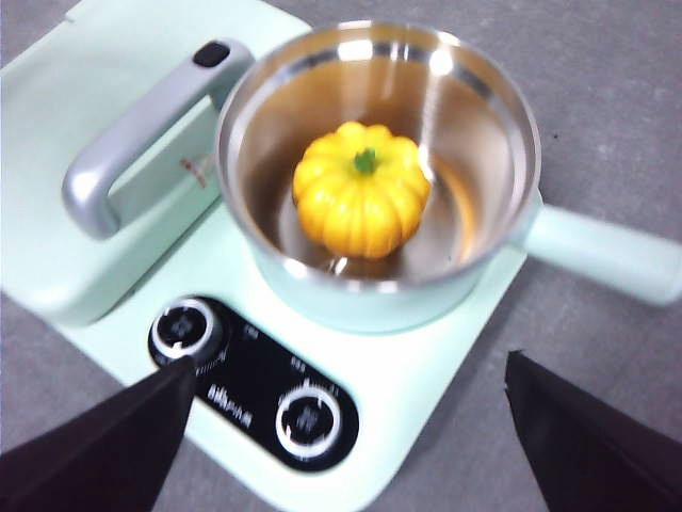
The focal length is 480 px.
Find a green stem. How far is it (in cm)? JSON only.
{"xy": [366, 161], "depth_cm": 26.0}
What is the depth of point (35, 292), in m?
0.260
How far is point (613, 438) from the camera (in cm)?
8.0
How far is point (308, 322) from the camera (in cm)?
28.6
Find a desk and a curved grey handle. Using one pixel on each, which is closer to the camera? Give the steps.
Desk: pixel (618, 106), depth ≈ 42.2 cm
Curved grey handle: pixel (139, 138), depth ≈ 25.3 cm
Compare the depths: 25.3 < 42.2
Closer: curved grey handle
